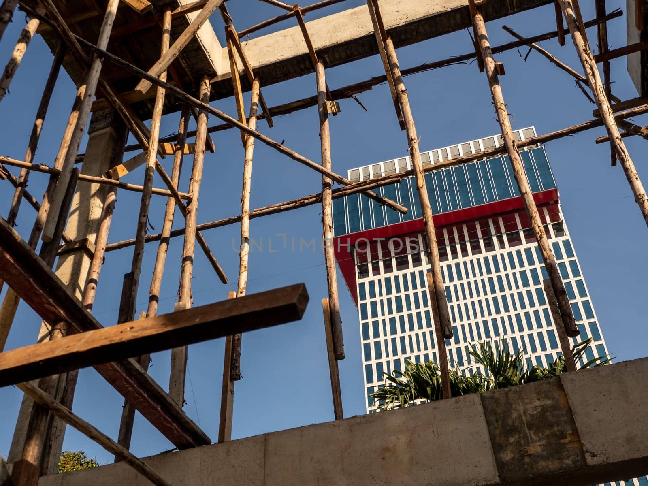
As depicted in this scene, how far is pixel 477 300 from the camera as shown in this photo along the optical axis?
216ft

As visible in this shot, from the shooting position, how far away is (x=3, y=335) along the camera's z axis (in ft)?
13.8

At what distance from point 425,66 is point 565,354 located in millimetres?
5755

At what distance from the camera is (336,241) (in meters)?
73.6

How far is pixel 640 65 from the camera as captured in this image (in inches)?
383

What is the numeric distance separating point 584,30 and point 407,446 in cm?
595

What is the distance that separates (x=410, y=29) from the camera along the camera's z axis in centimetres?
936

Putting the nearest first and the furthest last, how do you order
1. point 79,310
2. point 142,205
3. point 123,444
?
1. point 79,310
2. point 123,444
3. point 142,205

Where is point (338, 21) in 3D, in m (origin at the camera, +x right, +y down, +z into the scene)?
(0.23, -3.45, 9.75)

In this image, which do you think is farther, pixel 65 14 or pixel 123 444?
pixel 65 14

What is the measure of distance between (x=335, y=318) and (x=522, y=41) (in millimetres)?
5837

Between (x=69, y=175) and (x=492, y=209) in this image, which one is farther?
(x=492, y=209)

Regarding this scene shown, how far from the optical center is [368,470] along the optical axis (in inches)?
181

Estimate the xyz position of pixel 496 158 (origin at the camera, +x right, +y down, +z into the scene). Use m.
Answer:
(21.49, -10.58, 78.12)

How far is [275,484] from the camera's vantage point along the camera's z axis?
4730 mm

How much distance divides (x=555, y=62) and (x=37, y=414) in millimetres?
8794

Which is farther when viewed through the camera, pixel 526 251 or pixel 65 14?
pixel 526 251

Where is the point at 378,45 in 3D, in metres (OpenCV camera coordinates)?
(0.78, -2.86, 9.09)

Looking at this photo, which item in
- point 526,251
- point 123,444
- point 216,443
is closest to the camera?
point 216,443

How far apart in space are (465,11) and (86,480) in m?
7.86

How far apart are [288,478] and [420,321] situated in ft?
208

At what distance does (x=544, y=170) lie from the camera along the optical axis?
238 feet

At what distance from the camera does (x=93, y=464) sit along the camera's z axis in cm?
1920
